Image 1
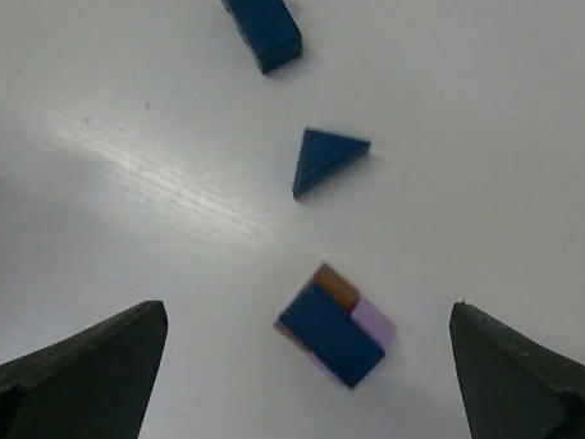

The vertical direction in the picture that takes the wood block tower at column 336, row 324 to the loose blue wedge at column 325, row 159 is up.
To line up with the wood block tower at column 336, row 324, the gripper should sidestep right.
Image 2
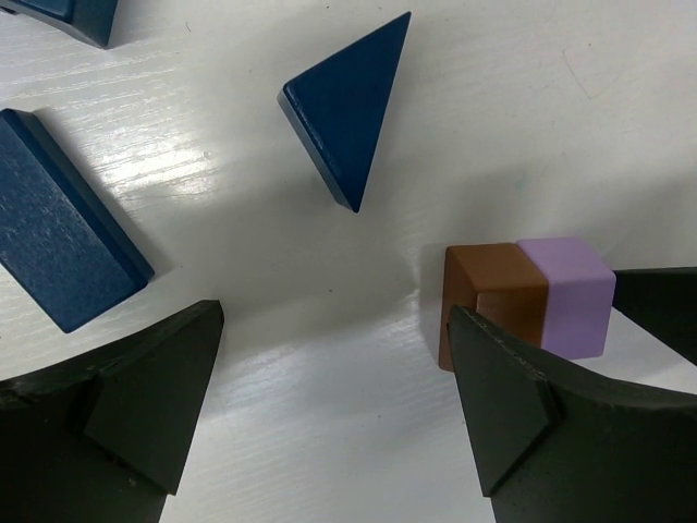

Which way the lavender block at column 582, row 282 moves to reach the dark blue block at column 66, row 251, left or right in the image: left.
